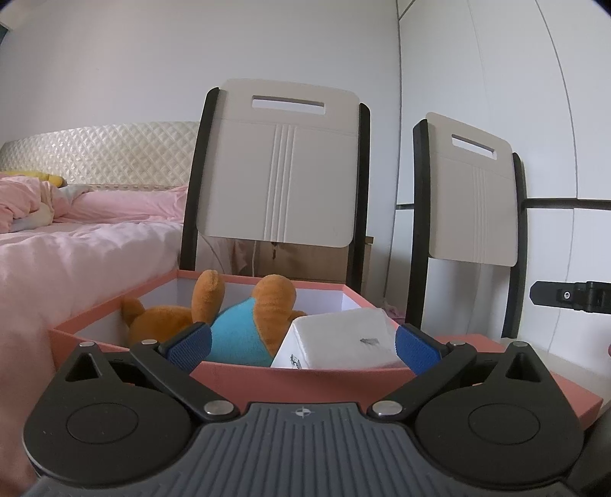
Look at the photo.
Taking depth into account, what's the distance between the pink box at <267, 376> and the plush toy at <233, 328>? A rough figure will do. About 9 centimetres
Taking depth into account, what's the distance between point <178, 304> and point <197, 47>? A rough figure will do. About 151 centimetres
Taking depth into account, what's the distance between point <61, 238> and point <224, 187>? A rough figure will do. About 31 centimetres
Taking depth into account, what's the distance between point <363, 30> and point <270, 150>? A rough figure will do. About 149 centimetres
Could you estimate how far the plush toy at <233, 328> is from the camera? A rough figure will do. About 24 centimetres
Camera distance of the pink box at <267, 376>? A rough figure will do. About 16 centimetres
